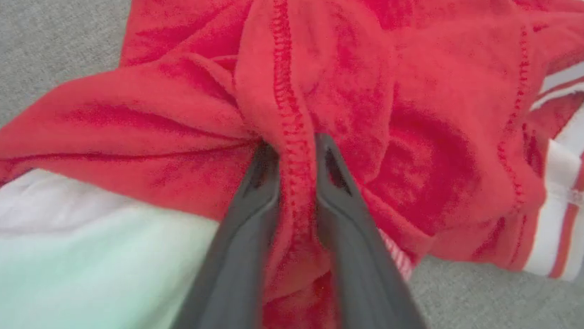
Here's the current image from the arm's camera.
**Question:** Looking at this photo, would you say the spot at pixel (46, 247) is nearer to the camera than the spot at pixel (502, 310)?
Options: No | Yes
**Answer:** Yes

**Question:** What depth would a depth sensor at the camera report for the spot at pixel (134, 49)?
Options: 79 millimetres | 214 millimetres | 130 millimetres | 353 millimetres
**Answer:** 130 millimetres

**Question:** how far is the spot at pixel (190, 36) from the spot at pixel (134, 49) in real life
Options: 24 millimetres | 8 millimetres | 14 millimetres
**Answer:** 24 millimetres

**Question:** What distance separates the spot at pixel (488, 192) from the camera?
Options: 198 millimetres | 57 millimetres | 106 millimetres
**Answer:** 106 millimetres

